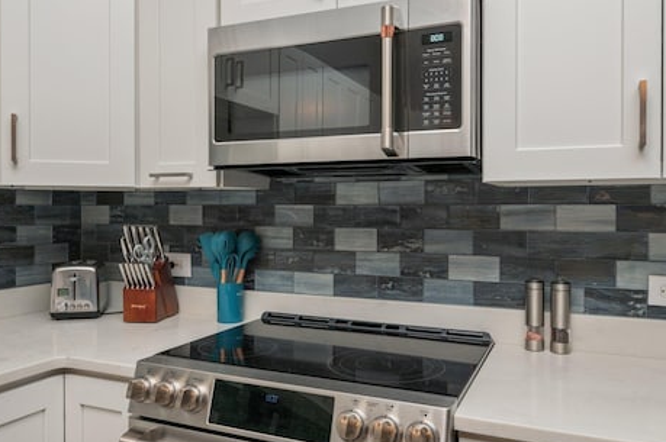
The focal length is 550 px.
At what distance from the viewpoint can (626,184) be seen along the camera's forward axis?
1525 mm

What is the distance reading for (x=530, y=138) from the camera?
4.31 ft

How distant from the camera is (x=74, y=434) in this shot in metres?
1.49

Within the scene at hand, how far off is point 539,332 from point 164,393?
102cm

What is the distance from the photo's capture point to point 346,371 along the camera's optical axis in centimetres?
132

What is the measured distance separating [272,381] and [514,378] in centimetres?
58

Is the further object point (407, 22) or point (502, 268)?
point (502, 268)

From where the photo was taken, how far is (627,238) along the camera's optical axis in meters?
1.54

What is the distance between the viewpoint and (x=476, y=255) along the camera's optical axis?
5.58 feet

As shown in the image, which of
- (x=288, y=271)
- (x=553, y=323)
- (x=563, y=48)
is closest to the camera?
(x=563, y=48)

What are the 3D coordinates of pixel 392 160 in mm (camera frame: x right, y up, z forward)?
(150, 153, 1403)

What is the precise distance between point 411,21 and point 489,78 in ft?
0.79

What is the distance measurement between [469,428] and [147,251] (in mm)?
1323

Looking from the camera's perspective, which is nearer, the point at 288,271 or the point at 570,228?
the point at 570,228

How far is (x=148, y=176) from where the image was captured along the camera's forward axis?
179 cm

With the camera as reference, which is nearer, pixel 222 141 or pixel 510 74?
pixel 510 74

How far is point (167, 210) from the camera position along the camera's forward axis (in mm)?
2162

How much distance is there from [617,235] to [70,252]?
203 cm

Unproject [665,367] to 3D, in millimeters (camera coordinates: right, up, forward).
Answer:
(851, -376, 1417)

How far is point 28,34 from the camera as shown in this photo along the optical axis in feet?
5.50

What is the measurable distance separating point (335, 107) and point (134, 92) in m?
0.74

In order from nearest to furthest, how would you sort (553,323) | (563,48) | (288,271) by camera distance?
(563,48) < (553,323) < (288,271)

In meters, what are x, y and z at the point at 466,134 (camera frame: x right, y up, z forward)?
(0.32, 0.21, 1.32)
